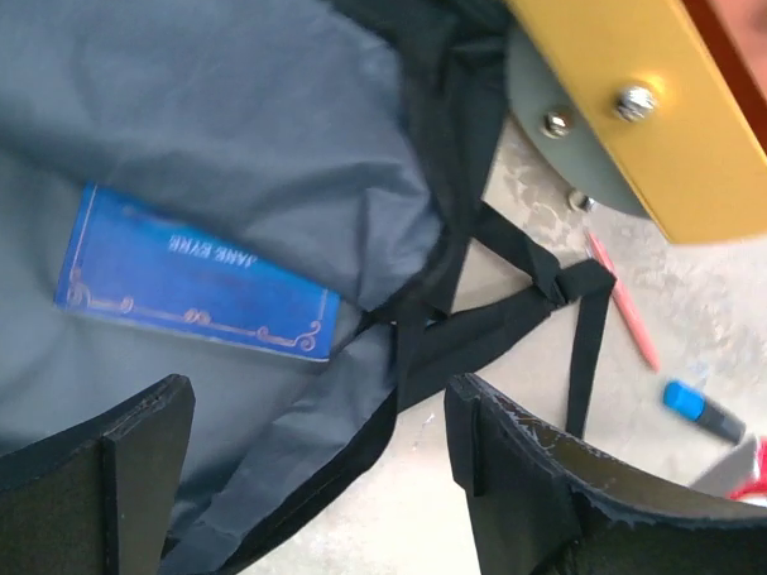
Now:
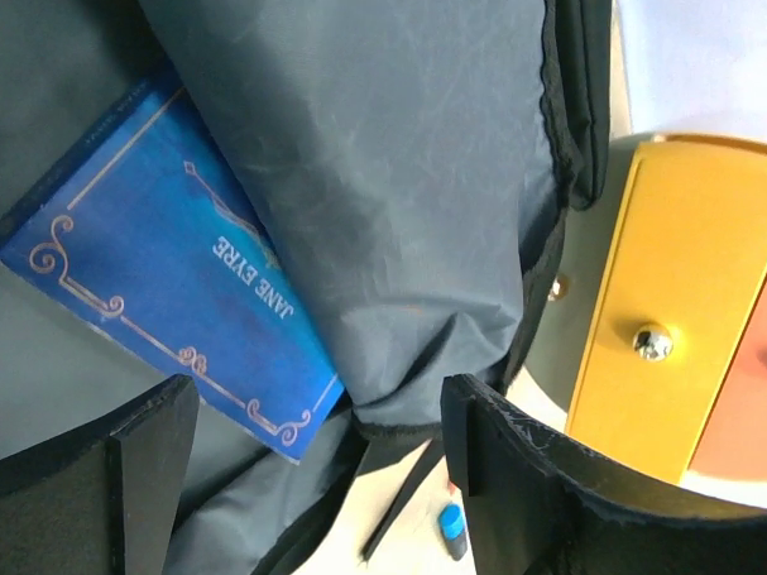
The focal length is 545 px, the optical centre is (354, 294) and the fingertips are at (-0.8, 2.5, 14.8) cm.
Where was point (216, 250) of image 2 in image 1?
[172, 245]
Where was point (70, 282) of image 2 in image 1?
[96, 300]
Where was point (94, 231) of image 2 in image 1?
[95, 268]
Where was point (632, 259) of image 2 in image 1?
[564, 50]
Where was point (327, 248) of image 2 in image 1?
[194, 199]
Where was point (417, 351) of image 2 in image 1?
[351, 234]
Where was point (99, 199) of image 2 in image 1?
[88, 251]
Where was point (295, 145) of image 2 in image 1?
[109, 158]
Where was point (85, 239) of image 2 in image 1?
[93, 274]
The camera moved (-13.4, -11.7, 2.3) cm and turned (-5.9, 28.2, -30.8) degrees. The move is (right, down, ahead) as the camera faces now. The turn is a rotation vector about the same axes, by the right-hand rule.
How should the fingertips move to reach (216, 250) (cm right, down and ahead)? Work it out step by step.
In image 1: (172, 245)
Lens distortion: small
Without the rotation = (172, 245) rotated by (5.9, -28.2, 30.8) degrees = (-117, -47)
Disparity in x = -117 - 216 = -333 px
Pixels from centre = -117 - 354 = -471 px
Depth = (focal length * move right - pixels from centre * move ahead) / disparity = (545 * (-13.4) - (-471) * 2.3) / (-333) = (-7303 - (-1083.3)) / (-333) = -6219.7 / (-333) = 18.7 cm
Right of the camera = (x - centre x) * depth / focal length = (216 - 354) * 18.7 / 545 = -4.7 cm
Down from the camera = (y - centre y) * depth / focal length = (250 - 294) * 18.7 / 545 = -1.5 cm
From the fingertips = (right, down, depth) - fingertips = (-4.7, -1.5, 18.7) - (-0.8, 2.5, 14.8) = (-3.9, -4.0, 3.9) cm
Between the fingers? no
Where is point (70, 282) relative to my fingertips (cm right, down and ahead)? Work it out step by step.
In image 1: (96, 300)
Lens distortion: small
Without the rotation = (96, 300) rotated by (5.9, -28.2, 30.8) degrees = (-297, -66)
Disparity in x = -297 - 70 = -367 px
Pixels from centre = -297 - 354 = -651 px
Depth = (focal length * move right - pixels from centre * move ahead) / disparity = (545 * (-13.4) - (-651) * 2.3) / (-367) = (-7303 - (-1497.3)) / (-367) = -5805.7 / (-367) = 15.8 cm
Right of the camera = (x - centre x) * depth / focal length = (70 - 354) * 15.8 / 545 = -8.2 cm
Down from the camera = (y - centre y) * depth / focal length = (282 - 294) * 15.8 / 545 = -0.3 cm
From the fingertips = (right, down, depth) - fingertips = (-8.2, -0.3, 15.8) - (-0.8, 2.5, 14.8) = (-7.4, -2.8, 1.0) cm
Between the fingers? no
